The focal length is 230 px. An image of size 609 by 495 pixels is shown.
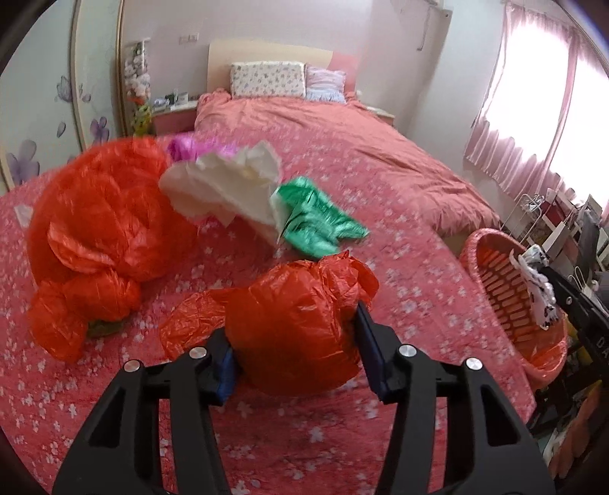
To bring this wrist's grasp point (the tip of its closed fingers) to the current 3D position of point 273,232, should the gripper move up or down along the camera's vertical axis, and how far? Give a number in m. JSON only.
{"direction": "up", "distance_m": 0.047}

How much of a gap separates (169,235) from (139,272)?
0.04 meters

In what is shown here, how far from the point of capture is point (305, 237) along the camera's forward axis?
0.17m

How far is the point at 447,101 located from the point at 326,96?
1.60 metres

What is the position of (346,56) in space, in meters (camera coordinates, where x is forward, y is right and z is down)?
(1.815, 0.451, -2.011)

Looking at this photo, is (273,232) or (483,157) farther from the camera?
(483,157)

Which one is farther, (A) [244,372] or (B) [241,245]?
(B) [241,245]

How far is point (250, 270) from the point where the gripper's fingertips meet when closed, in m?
0.07

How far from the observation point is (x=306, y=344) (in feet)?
0.27

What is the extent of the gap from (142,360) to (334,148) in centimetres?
39.8

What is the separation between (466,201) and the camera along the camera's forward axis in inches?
35.91

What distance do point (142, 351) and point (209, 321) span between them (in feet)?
0.21

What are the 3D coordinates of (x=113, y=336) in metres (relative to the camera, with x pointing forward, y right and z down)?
(0.116, -0.134, 0.062)

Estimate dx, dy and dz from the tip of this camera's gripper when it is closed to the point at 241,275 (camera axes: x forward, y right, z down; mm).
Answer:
(44, -48, -15)

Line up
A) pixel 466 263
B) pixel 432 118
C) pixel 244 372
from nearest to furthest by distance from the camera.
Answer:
pixel 244 372 < pixel 466 263 < pixel 432 118

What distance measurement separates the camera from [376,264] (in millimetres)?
205

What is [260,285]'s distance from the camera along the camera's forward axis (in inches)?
3.72

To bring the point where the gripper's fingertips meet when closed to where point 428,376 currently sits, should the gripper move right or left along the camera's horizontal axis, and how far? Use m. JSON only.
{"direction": "right", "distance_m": 0.040}

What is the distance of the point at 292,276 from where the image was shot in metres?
0.10

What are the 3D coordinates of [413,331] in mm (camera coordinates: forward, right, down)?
(161, 85, 64)

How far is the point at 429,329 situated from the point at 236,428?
157mm

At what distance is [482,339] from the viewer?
0.16 m

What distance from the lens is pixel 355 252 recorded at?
0.692 feet

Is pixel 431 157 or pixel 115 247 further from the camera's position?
pixel 431 157

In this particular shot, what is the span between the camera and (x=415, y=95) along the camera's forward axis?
7.813 feet

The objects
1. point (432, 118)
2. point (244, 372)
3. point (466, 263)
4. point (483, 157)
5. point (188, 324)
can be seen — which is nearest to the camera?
point (244, 372)

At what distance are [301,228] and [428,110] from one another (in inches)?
128.02
